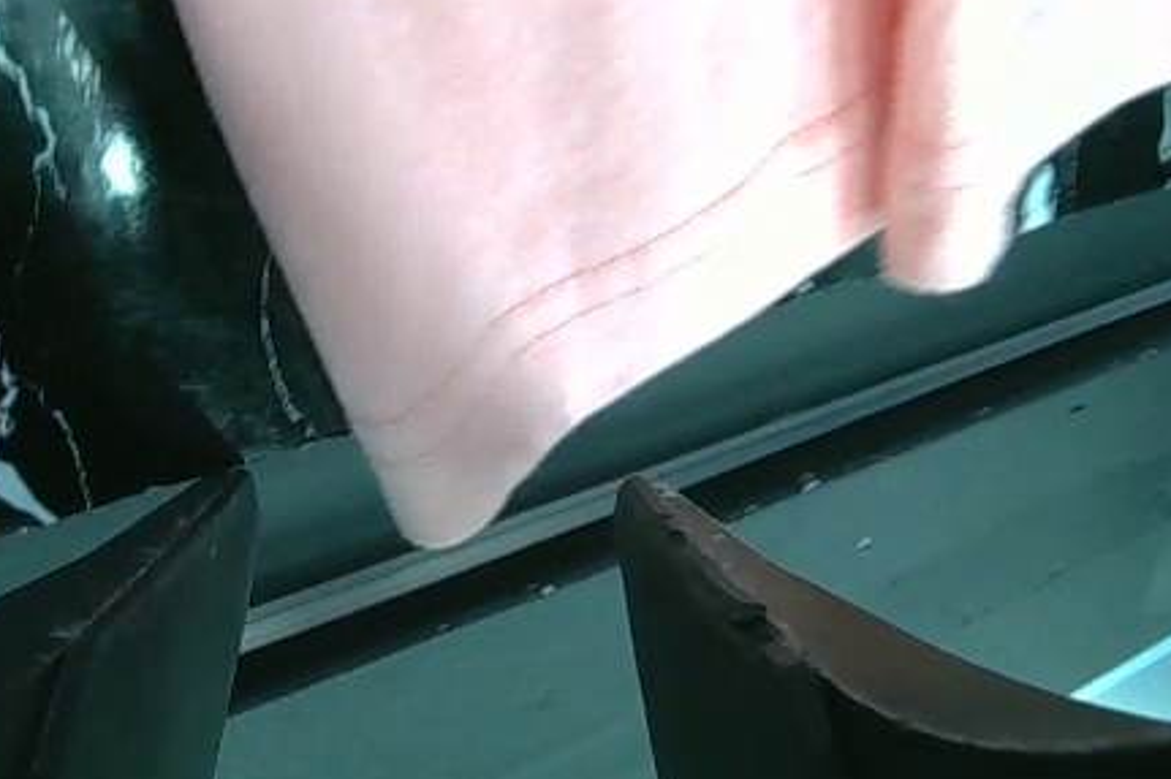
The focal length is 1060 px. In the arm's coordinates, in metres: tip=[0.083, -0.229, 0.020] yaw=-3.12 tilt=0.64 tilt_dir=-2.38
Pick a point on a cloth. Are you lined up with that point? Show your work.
Cloth: at (588, 23)
Where the gripper would land if lowered vertically: (430, 510)
Offset right in the picture ≈ 0.021 m
Offset up in the picture ≈ 0.065 m
Picture right, in the arm's axes = (cos(yaw), sin(yaw)) = (cos(-3.12), sin(-3.12)) = (-1.000, -0.022)
Picture up, in the arm's axes = (-sin(yaw), cos(yaw)) = (0.022, -1.000)
Move = offset right × picture right + offset up × picture up = 0.021 × (-1.000, -0.022) + 0.065 × (0.022, -1.000) = (-0.020, -0.065) m
Target = tip + move = (0.083, -0.229) + (-0.020, -0.065) = (0.063, -0.294) m
Distance to move = √((-0.020)² + (-0.065)²) = 0.068 m
Lined up (within 0.02 m)? 0.068 ≥ 0.02, so no
